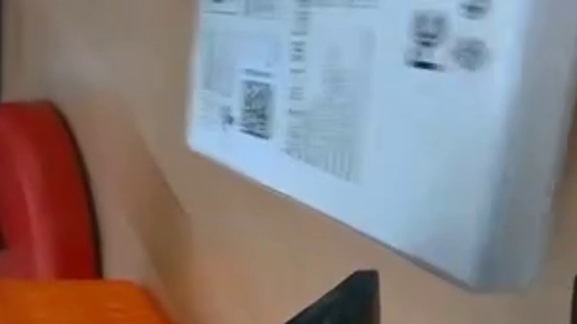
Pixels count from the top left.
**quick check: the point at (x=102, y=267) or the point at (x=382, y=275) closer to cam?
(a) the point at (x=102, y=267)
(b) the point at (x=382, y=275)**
(b)

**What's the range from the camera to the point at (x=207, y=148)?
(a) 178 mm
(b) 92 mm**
(a)

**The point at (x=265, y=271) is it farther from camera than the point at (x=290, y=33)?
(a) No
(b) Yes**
(b)

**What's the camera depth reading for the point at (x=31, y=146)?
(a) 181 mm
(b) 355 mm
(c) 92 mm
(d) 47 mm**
(b)

